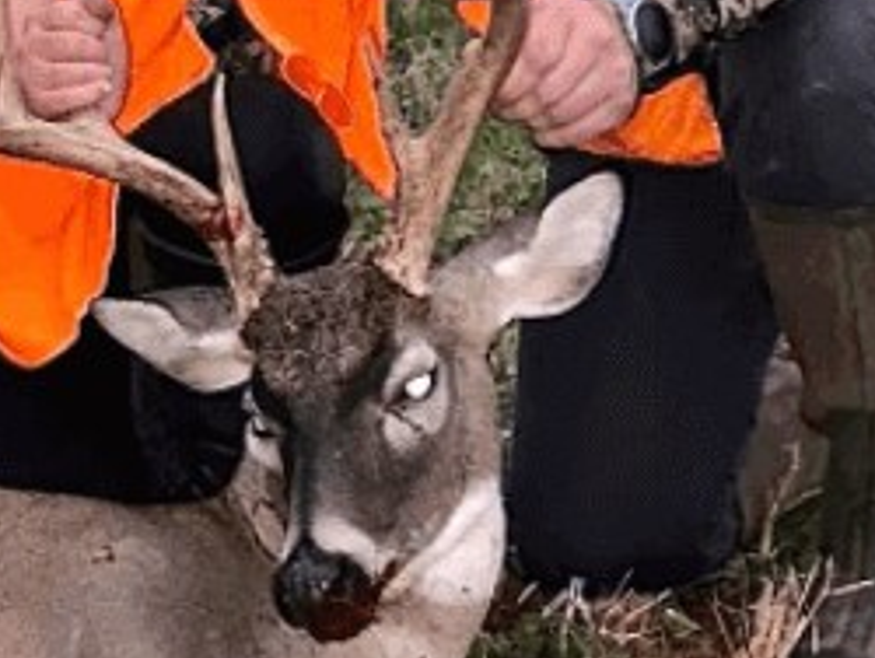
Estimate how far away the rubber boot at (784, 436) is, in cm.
393.8
